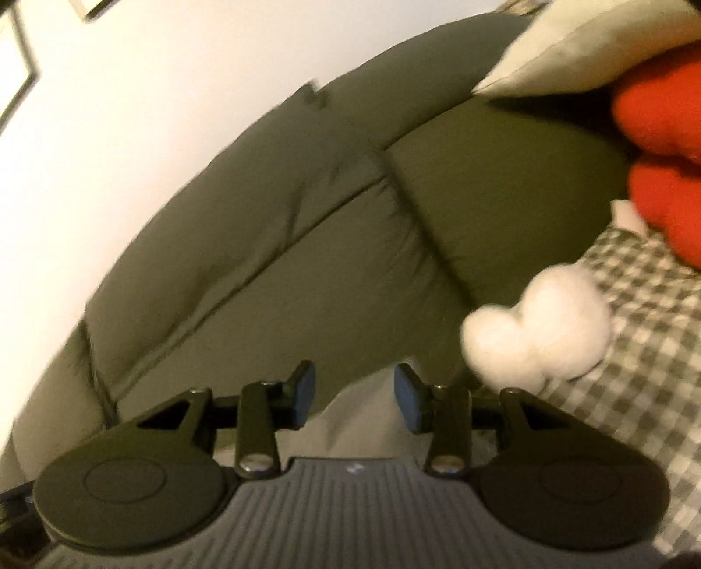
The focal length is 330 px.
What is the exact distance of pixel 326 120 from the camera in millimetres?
354

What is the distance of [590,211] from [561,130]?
10.9 centimetres

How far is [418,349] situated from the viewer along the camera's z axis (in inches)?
11.84

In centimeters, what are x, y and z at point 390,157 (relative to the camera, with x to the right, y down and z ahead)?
(4.2, -15.3, 35.2)

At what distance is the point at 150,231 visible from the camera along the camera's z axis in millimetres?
399

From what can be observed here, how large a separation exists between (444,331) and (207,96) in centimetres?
54.5

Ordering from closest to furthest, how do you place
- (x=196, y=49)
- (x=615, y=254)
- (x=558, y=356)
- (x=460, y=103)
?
(x=558, y=356) → (x=615, y=254) → (x=460, y=103) → (x=196, y=49)

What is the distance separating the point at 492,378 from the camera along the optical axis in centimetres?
26.1

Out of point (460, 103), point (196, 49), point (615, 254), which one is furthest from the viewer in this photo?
point (196, 49)

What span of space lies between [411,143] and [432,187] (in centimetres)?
6.0

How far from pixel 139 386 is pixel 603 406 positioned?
54.1 cm

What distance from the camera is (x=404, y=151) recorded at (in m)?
0.35

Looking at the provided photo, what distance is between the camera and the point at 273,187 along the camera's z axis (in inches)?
13.22

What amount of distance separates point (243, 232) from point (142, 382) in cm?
26.6

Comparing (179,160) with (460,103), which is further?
(179,160)

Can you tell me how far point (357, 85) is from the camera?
36.8 cm

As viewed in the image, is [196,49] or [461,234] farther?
[196,49]

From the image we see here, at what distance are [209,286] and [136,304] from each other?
147 millimetres

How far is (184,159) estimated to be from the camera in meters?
0.49

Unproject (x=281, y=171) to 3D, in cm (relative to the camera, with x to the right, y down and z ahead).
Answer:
(-8.0, -13.2, 33.8)

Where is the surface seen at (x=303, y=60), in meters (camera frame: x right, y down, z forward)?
(-0.092, -0.427, 0.488)

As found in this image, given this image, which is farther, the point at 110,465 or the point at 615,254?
the point at 615,254

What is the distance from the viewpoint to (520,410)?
2.77 inches
